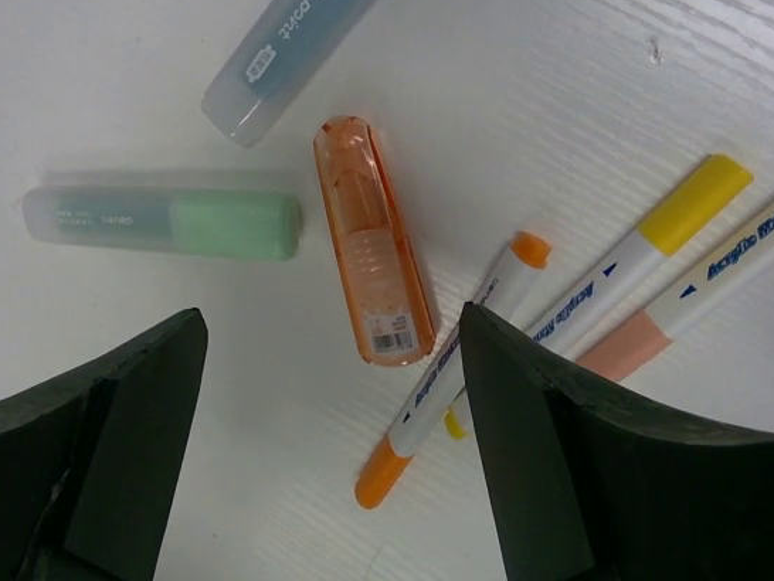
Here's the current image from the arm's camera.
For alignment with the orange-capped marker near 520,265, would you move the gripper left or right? I'd say right.
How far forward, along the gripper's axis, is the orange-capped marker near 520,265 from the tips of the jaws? 2.3 cm or so.
